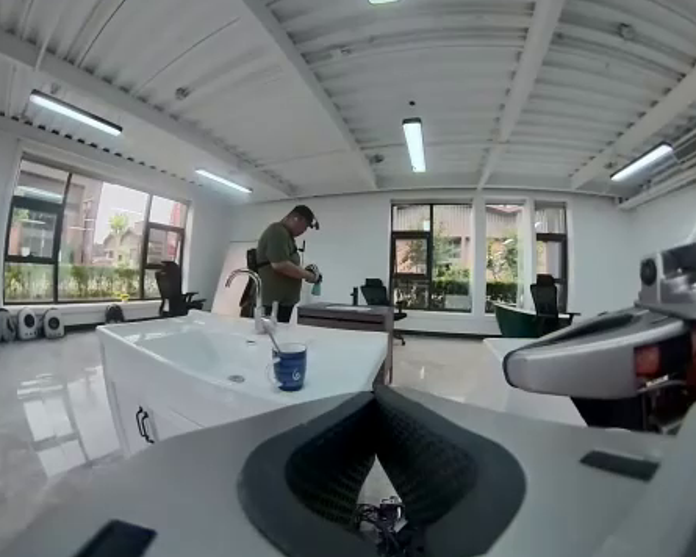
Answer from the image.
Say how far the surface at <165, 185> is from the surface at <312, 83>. 3.59 meters.
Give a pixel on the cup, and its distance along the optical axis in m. <290, 366>, 0.47 meters
